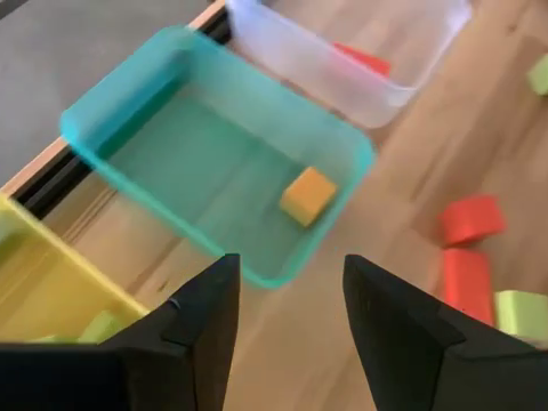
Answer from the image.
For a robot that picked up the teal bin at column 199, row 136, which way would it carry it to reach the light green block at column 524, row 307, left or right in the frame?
right
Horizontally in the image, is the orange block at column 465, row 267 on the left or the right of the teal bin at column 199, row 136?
right
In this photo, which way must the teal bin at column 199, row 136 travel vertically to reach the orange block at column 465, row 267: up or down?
down
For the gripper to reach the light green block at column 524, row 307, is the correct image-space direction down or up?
down
